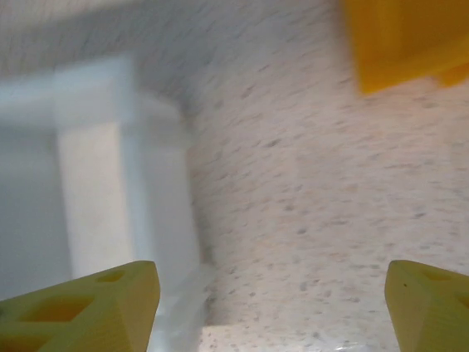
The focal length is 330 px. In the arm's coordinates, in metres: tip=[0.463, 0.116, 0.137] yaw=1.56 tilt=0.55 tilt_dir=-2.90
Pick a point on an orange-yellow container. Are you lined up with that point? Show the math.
Orange-yellow container: at (428, 15)
Going straight down, the gripper lands at: (299, 221)
Offset right in the image ≈ 0.085 m
Offset up in the image ≈ 0.130 m
Image right, in the arm's axes = (cos(yaw), sin(yaw)) = (cos(1.56), sin(1.56)) = (0.011, 1.000)
Image up, in the arm's axes = (-sin(yaw), cos(yaw)) = (-1.000, 0.011)
Move = offset right × image right + offset up × image up = 0.085 × (0.011, 1.000) + 0.130 × (-1.000, 0.011) = (-0.129, 0.086) m
New position = tip + move = (0.463, 0.116) + (-0.129, 0.086) = (0.334, 0.202) m
Distance to move = √((-0.129)² + 0.086²) = 0.155 m
Lined up (within 0.02 m)? 0.155 ≥ 0.02, so no
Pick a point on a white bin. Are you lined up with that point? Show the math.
White bin: at (95, 193)
Going straight down, the gripper lands at: (299, 221)
Offset right in the image ≈ -0.147 m
Offset up in the image ≈ 0.019 m
Image right, in the arm's axes = (cos(yaw), sin(yaw)) = (cos(1.56), sin(1.56)) = (0.011, 1.000)
Image up, in the arm's axes = (-sin(yaw), cos(yaw)) = (-1.000, 0.011)
Move = offset right × image right + offset up × image up = -0.147 × (0.011, 1.000) + 0.019 × (-1.000, 0.011) = (-0.021, -0.147) m
New position = tip + move = (0.463, 0.116) + (-0.021, -0.147) = (0.442, -0.031) m
Distance to move = √((-0.021)² + (-0.147)²) = 0.148 m
Lined up (within 0.02 m)? 0.148 ≥ 0.02, so no
